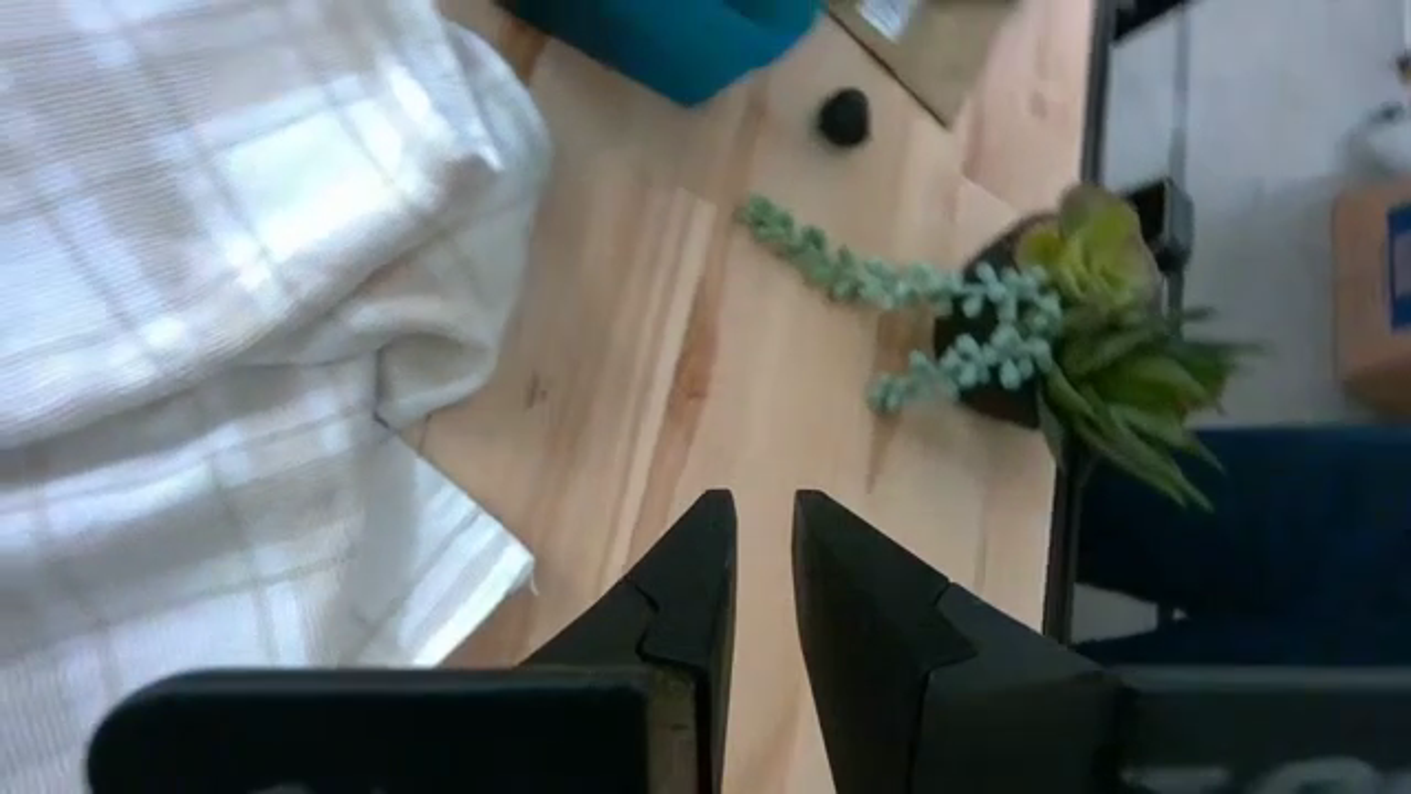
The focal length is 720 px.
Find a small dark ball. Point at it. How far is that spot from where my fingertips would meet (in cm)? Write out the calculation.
Where the fingertips would meet: at (776, 528), depth ~ 11.0 cm
Small dark ball: at (845, 124), depth ~ 33.4 cm
Ahead = object depth - fingertip depth = 33.4 - 11.0 = 22.4 cm
Right of the fingertips ~ 5.3 cm
Down from the fingertips ~ -15.0 cm
Total distance = sqrt(ahead**2 + right**2 + down**2) = sqrt(22.4**2 + 5.3**2 + (-15.0)**2) = 27.5 cm
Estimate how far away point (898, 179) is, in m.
0.361
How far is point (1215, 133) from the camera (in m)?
2.344
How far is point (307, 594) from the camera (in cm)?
20.7
